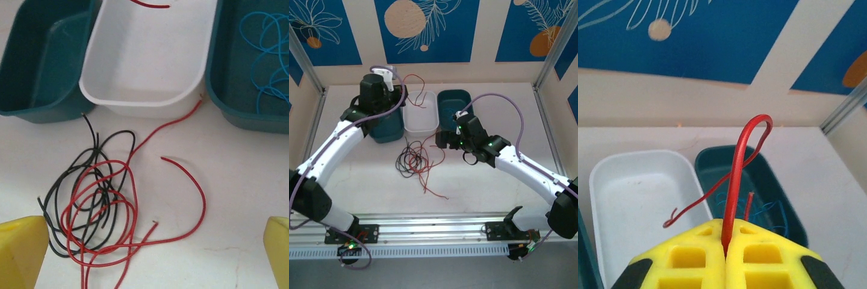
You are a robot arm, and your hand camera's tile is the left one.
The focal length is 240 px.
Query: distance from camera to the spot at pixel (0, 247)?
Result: Roughly 69 mm.
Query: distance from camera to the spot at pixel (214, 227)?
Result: Roughly 256 mm.
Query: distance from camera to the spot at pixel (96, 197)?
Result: Roughly 320 mm.
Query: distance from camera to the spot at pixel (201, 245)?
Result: Roughly 255 mm.
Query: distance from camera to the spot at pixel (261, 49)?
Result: Roughly 292 mm.
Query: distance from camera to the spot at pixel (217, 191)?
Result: Roughly 266 mm.
